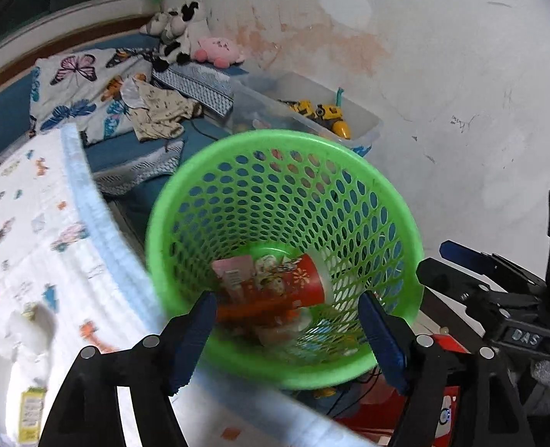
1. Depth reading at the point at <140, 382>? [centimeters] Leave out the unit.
5.0
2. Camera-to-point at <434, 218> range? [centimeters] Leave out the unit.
73.4
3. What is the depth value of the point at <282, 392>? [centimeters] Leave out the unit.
14.6
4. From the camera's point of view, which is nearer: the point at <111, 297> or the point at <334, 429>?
point at <334, 429>
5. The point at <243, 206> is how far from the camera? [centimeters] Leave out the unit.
34.2
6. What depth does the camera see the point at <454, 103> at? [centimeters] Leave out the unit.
49.5
